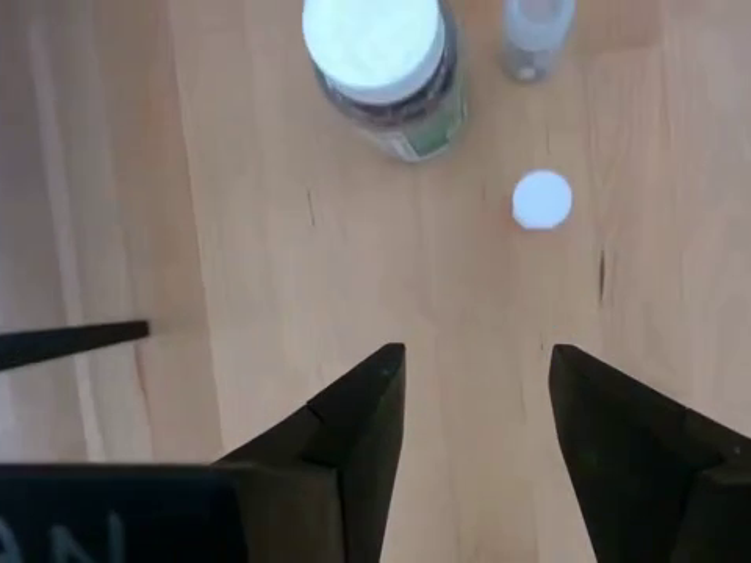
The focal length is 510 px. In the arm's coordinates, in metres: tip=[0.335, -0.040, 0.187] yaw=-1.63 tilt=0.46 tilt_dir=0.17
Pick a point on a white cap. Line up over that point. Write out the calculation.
White cap: pixel (373, 38)
Going straight down, the gripper lands at: (486, 353)
Offset right in the picture ≈ -0.037 m
Offset up in the picture ≈ 0.114 m
Picture right, in the arm's axes = (cos(yaw), sin(yaw)) = (cos(-1.63), sin(-1.63)) = (-0.059, -0.998)
Picture up, in the arm's axes = (-sin(yaw), cos(yaw)) = (0.998, -0.059)
Move = offset right · picture right + offset up · picture up = -0.037 · (-0.059, -0.998) + 0.114 · (0.998, -0.059) = (0.116, 0.030) m
Goal = tip + move = (0.335, -0.040) + (0.116, 0.030) = (0.451, -0.010) m
Length of the move = √(0.116² + 0.030²) = 0.120 m
Lined up before the move (within 0.02 m)? 0.120 ≥ 0.02, so no
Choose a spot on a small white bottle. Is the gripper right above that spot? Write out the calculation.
Small white bottle: pixel (529, 55)
Going straight down, the gripper lands at: (486, 353)
Offset right in the picture ≈ 0.023 m
Offset up in the picture ≈ 0.146 m
Picture right, in the arm's axes = (cos(yaw), sin(yaw)) = (cos(-1.63), sin(-1.63)) = (-0.059, -0.998)
Picture up, in the arm's axes = (-sin(yaw), cos(yaw)) = (0.998, -0.059)
Move = offset right · picture right + offset up · picture up = 0.023 · (-0.059, -0.998) + 0.146 · (0.998, -0.059) = (0.144, -0.032) m
Goal = tip + move = (0.335, -0.040) + (0.144, -0.032) = (0.479, -0.072) m
Length of the move = √(0.144² + (-0.032)²) = 0.148 m
Lined up (within 0.02 m)? 0.148 ≥ 0.02, so no
